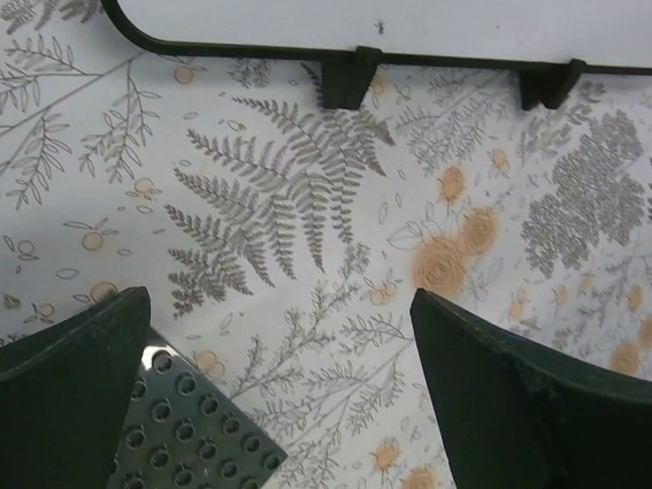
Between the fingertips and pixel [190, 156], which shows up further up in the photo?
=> pixel [190, 156]
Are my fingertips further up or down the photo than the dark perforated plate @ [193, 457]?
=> up
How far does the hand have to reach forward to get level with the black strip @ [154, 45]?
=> approx. 9.1 centimeters
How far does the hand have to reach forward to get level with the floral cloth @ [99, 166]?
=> approx. 7.3 centimeters
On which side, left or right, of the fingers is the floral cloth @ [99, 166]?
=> left
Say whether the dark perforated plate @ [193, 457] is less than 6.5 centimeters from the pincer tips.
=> no
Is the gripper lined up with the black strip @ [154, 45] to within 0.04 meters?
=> no
